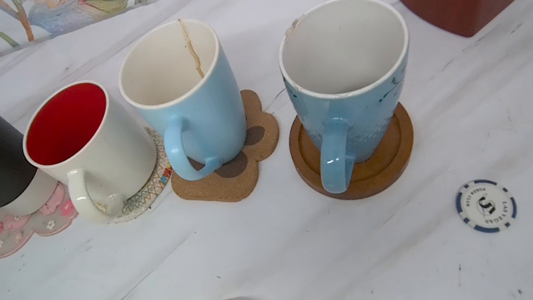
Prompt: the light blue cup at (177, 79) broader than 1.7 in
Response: Yes.

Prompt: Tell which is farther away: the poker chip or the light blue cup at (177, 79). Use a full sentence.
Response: In terms of distance to the camera, between the poker chip and the light blue cup at (177, 79) the larger belongs to the light blue cup.

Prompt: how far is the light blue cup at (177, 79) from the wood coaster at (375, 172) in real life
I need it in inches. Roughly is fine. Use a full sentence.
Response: As the crow flies, the wood coaster at (375, 172) to the light blue cup at (177, 79) is 8 in.

